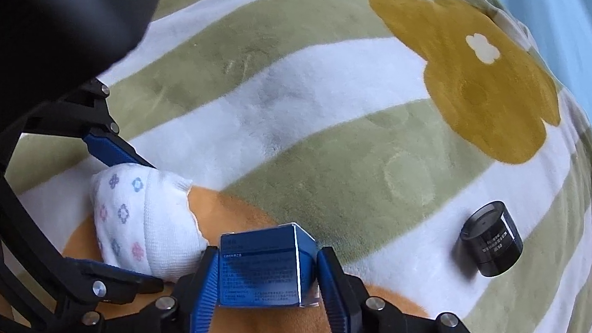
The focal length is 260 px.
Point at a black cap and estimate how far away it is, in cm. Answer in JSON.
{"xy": [488, 231], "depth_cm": 9.8}
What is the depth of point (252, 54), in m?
0.168
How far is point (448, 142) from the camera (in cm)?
14.3
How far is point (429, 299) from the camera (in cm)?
10.5
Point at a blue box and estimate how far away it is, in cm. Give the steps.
Pixel: (266, 268)
Edges: (267, 228), (269, 306)
Span in the image = sqrt((269 - 267)**2 + (306 - 228)**2) = 78 px
Actual span ~ 3.3 cm
Distance = focal length * actual span / span in the image = 260 * 3.3 / 78 = 11.0 cm
